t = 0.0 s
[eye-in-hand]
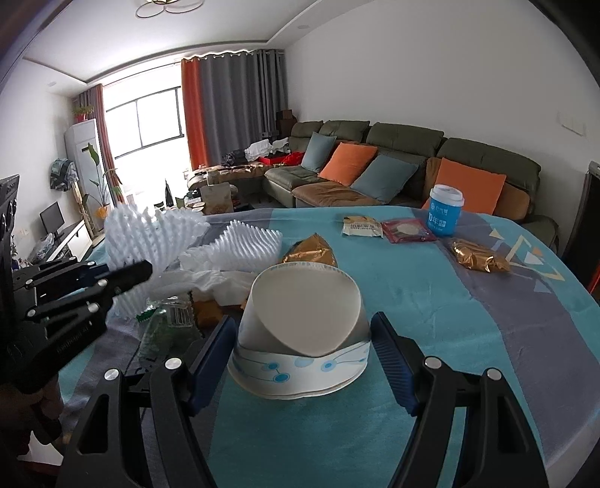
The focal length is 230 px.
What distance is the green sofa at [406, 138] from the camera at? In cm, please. The distance from the camera to the green sofa at [406, 138] comes out to 140.0 centimetres.
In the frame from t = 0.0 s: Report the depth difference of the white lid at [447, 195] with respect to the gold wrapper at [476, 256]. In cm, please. Measured from the camera, the white lid at [447, 195] sits behind the gold wrapper at [476, 256] by 4.9 centimetres.
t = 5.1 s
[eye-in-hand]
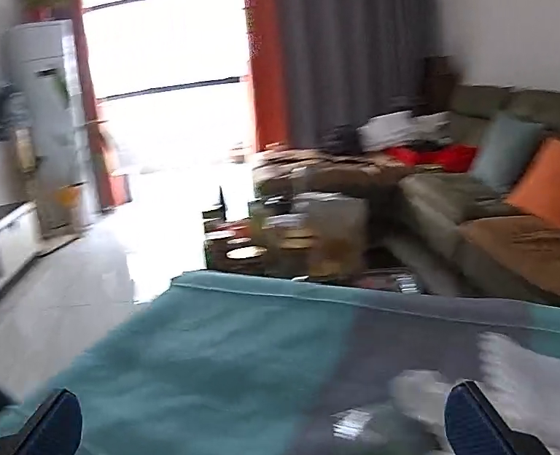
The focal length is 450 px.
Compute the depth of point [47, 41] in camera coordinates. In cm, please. Along the camera's viewing axis, point [47, 41] is 292.3 centimetres out.
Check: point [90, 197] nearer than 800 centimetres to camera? Yes.
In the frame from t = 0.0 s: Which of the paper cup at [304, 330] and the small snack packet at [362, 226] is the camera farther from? Seen from the camera, of the paper cup at [304, 330] and the small snack packet at [362, 226] the further one is the small snack packet.
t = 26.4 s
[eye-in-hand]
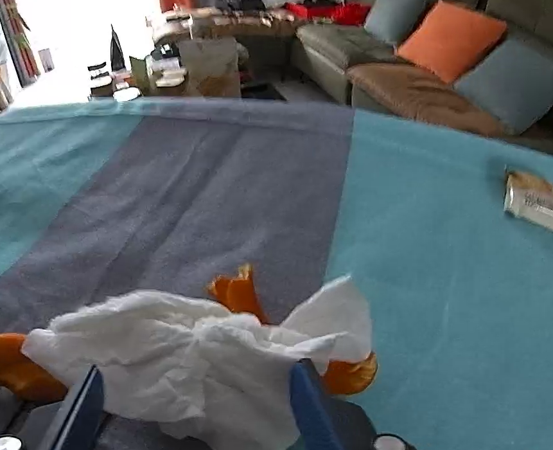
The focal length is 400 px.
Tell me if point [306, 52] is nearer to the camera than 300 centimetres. Yes.
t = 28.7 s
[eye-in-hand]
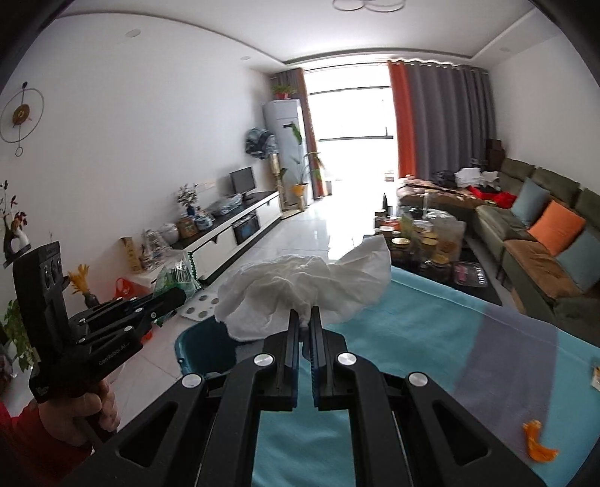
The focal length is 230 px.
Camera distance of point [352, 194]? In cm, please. The distance from the camera to point [352, 194] is 384.2 centimetres.
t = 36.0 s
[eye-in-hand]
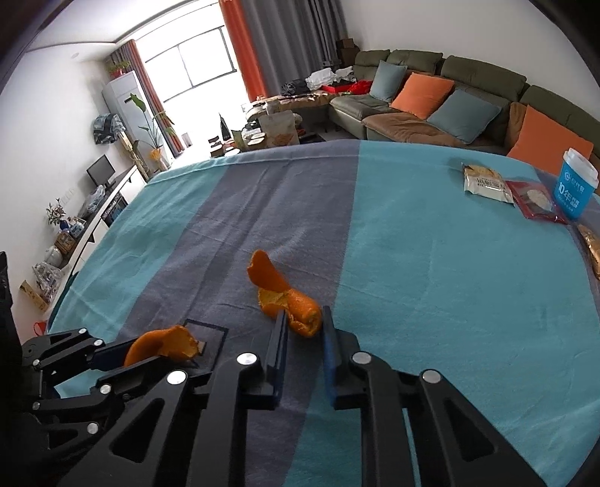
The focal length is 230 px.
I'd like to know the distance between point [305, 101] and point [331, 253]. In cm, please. Point [331, 253] lies at a distance from point [305, 101] of about 223.8 centimetres.
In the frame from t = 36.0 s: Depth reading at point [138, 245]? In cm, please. In camera coordinates, point [138, 245] has a depth of 22.2 centimetres.
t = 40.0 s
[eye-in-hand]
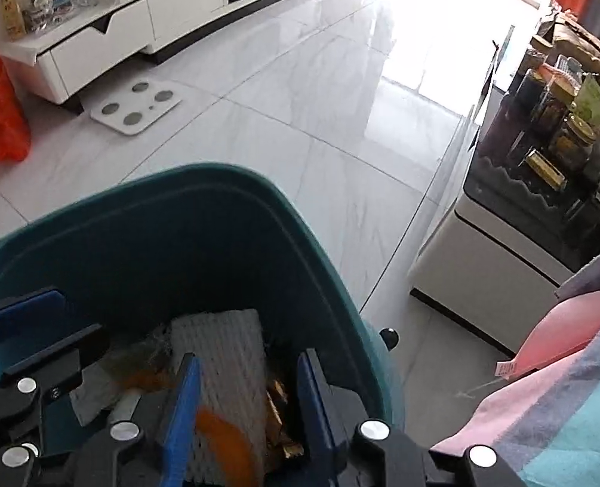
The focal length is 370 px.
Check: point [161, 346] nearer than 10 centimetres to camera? No.
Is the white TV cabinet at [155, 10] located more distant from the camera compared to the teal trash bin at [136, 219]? Yes.
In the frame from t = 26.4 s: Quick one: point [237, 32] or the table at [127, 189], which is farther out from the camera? Of the table at [127, 189] and point [237, 32], the one sitting further away is point [237, 32].
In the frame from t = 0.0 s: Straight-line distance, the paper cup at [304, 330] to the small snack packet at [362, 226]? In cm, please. The 3D distance between the paper cup at [304, 330] and the small snack packet at [362, 226] comes to 27.4 centimetres.
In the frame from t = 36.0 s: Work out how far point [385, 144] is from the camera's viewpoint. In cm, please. The camera is separated from point [385, 144] by 24.3 centimetres.
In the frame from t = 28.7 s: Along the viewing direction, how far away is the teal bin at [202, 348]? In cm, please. The z-distance from the camera to the teal bin at [202, 348] is 46.9 centimetres.
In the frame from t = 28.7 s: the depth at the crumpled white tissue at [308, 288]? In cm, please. From the look of it, the crumpled white tissue at [308, 288] is 13.3 centimetres from the camera.
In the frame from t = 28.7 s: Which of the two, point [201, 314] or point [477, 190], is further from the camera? Of point [201, 314] and point [477, 190], the one farther from the camera is point [477, 190].
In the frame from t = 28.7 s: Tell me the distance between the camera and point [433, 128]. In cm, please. The distance from the camera to point [433, 128] comes out to 259.8 centimetres.
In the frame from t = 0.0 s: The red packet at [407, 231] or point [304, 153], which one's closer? Measured from the camera, the closer of point [304, 153] and the red packet at [407, 231] is the red packet at [407, 231].
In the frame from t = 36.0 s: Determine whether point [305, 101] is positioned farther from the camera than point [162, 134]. No.
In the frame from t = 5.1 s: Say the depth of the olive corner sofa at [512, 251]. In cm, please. The depth of the olive corner sofa at [512, 251] is 137.7 centimetres.
